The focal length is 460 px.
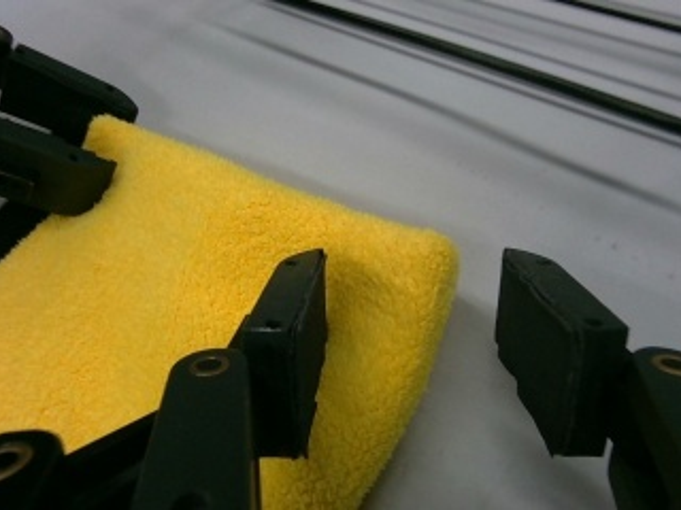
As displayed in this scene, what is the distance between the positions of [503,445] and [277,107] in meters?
0.140

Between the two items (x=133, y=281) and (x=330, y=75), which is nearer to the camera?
(x=133, y=281)

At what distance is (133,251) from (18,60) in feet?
0.263

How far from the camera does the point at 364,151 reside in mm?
159

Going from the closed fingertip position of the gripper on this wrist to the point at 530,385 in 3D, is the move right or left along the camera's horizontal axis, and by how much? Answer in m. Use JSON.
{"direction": "right", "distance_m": 0.018}

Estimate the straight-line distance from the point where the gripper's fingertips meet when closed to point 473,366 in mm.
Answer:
27

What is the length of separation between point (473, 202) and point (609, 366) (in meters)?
0.080

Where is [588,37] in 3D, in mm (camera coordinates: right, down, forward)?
(89, -79, 159)

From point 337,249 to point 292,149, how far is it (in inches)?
2.92

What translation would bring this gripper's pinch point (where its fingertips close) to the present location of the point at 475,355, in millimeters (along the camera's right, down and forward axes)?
(18, 18, 6)

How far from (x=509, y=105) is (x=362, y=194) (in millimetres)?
59

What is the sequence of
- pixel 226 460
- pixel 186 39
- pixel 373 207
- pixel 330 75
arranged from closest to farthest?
pixel 226 460
pixel 373 207
pixel 330 75
pixel 186 39

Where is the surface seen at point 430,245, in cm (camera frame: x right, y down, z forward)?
(1.9, -0.2, 9.6)

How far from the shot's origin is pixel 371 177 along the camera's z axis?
15.3 cm

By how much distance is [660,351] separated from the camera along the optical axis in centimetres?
6.5

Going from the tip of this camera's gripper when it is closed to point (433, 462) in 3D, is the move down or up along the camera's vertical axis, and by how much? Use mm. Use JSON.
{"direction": "down", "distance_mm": 41}

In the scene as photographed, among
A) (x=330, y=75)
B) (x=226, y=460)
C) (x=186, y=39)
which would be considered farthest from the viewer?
(x=186, y=39)

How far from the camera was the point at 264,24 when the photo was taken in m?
0.206

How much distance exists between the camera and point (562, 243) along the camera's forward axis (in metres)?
0.126

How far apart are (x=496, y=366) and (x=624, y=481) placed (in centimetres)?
5.0

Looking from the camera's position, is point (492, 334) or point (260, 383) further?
point (492, 334)

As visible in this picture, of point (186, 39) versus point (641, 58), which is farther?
point (186, 39)

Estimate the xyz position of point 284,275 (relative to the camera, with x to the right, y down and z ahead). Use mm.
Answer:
(-10, 4, 88)

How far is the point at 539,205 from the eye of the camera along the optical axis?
0.438ft

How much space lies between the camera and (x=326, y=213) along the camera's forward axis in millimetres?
111

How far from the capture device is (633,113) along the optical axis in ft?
0.456

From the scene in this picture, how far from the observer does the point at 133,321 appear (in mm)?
125
